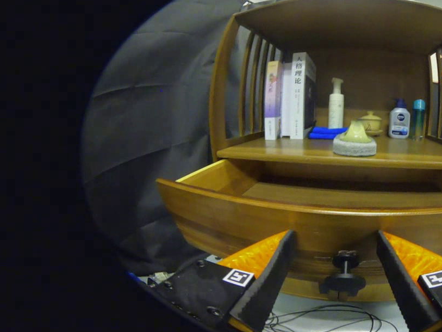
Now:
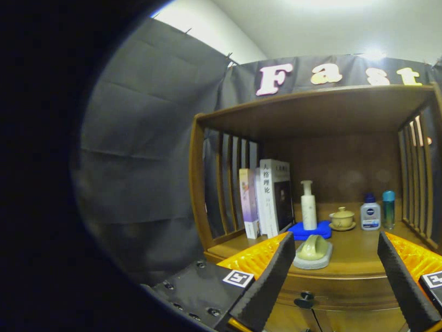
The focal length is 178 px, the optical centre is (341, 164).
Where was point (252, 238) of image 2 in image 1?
[271, 139]
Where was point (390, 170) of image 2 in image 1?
[418, 87]
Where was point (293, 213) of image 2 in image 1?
[315, 117]
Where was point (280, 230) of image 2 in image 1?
[305, 129]
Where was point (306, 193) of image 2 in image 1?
[336, 92]
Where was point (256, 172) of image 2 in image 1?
[286, 67]
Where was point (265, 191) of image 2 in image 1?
[295, 82]
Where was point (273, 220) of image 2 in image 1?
[300, 114]
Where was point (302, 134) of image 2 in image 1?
[335, 42]
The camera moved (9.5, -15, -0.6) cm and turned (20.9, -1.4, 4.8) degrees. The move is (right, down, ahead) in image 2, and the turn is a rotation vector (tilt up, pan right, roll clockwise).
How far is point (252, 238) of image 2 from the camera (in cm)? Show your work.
Same point in image 1: (271, 139)
Lens distortion: too large to triangulate
Depth ≈ 43.5 cm
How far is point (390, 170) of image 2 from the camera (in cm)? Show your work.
Same point in image 1: (418, 87)
Lens distortion: too large to triangulate
Depth ≈ 62.0 cm
